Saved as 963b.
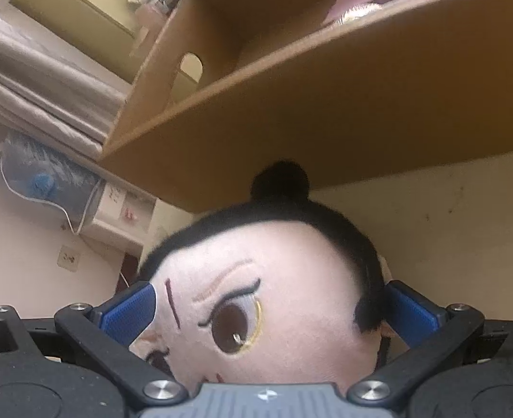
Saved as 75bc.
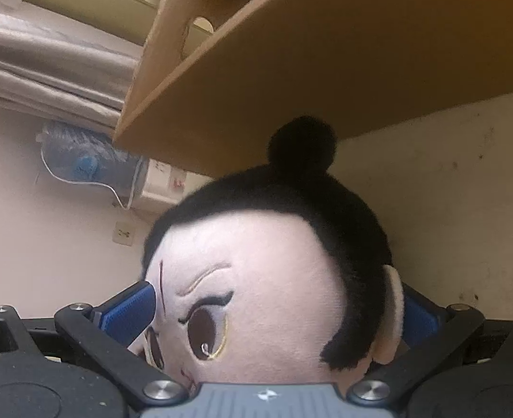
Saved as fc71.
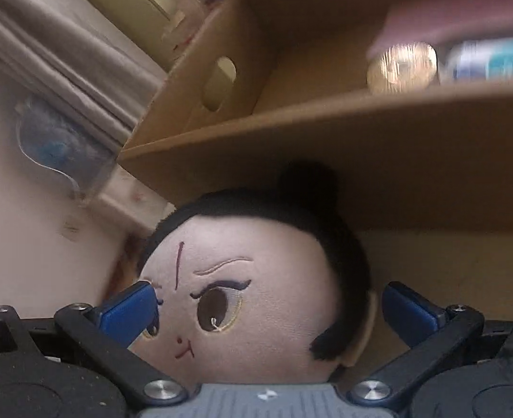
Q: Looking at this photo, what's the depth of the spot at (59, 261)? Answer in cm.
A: roughly 136.0cm
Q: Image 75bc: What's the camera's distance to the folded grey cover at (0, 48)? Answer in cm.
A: roughly 85.7cm
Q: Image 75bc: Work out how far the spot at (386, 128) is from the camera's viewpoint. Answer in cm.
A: roughly 22.2cm
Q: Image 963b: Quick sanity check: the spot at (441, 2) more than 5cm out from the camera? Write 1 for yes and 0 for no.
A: 1
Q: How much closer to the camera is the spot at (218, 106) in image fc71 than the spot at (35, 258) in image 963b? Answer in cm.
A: 88.1cm
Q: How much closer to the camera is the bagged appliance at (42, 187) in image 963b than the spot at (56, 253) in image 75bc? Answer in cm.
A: 18.0cm
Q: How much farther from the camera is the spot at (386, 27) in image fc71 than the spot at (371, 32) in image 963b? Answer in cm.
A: 19.9cm
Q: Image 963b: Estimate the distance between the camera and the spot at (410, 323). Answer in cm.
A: roughly 10.1cm
